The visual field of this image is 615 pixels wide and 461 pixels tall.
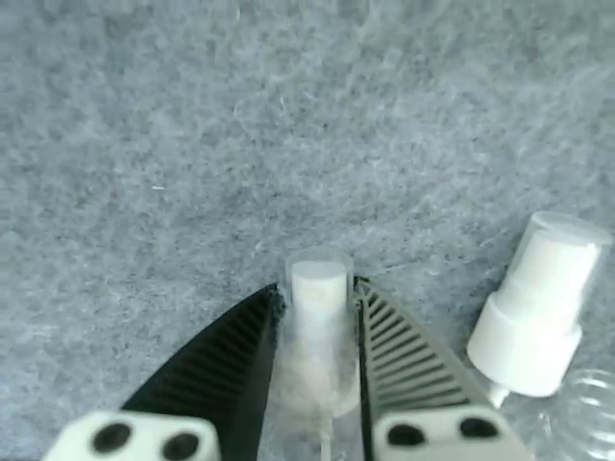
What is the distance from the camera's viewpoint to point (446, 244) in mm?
97

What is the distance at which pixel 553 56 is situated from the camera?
7.9 centimetres

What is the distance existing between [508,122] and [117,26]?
7.6cm

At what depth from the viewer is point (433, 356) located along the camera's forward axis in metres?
0.094

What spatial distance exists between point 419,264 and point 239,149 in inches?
1.89

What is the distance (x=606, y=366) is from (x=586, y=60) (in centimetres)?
7.8

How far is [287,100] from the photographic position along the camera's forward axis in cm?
8.5

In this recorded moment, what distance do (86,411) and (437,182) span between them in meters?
0.119

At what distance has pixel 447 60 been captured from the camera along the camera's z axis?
8.0cm

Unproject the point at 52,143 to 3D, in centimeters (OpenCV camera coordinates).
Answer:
(-5.4, -1.8, 9.2)

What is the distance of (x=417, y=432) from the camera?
0.075 meters

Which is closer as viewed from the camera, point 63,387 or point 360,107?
point 360,107

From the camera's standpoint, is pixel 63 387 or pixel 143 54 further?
pixel 63 387

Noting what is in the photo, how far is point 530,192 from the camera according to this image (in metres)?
0.091

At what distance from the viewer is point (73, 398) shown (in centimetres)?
12.8

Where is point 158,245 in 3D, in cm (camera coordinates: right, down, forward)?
(-3.5, 0.4, 10.2)

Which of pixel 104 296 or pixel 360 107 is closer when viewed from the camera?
pixel 360 107

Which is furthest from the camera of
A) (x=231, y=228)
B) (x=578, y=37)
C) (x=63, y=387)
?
(x=63, y=387)

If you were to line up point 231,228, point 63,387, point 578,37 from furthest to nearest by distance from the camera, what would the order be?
point 63,387
point 231,228
point 578,37

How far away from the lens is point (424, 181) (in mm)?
91

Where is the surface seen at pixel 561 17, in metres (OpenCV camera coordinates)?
(0.044, -0.037, 0.076)

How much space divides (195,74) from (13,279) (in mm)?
72
